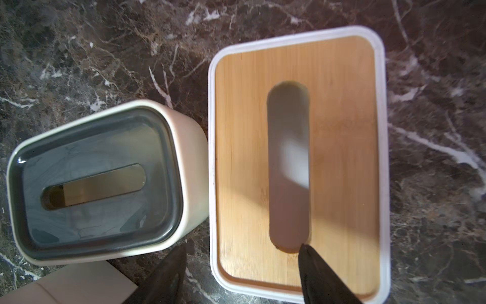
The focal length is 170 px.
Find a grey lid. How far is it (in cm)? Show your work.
Position in the image: (125, 141)
Edges: (81, 124), (106, 252)
Size in pixels = √((106 − 81)² + (252 − 124)²) = 130 px
Real size ≈ 10.7 cm
Distance from the camera = focal length × real size / size in pixels = 170 × 10.7 / 130 = 14.0 cm
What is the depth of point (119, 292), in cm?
20.4
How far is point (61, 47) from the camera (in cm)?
25.3
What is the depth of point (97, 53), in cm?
23.8
